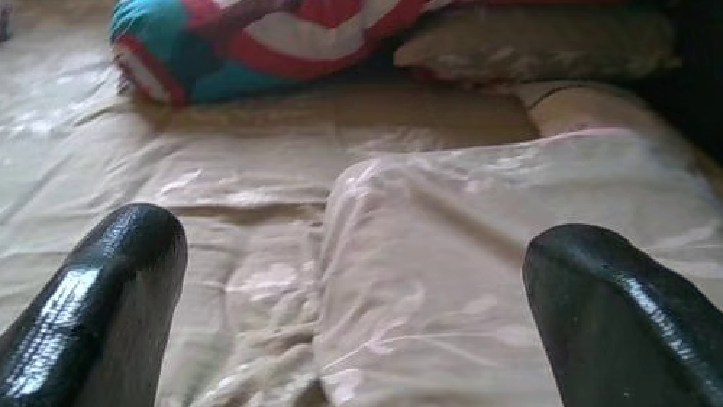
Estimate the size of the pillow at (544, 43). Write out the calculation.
Real span ≈ 39.6 cm
Edge pixels: (403, 45), (672, 42)
Span in the image = √((672 − 403)² + (45 − 42)²) = 269 px
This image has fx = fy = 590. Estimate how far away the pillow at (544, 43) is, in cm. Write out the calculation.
Distance = focal length × real span ÷ span in the image = 590 × 39.6 ÷ 269 = 86.9 cm
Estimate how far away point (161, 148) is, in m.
0.848
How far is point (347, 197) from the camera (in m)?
0.615
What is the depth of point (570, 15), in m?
0.853
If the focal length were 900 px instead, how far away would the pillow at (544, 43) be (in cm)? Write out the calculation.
Distance = focal length × real span ÷ span in the image = 900 × 39.6 ÷ 269 = 132.5 cm
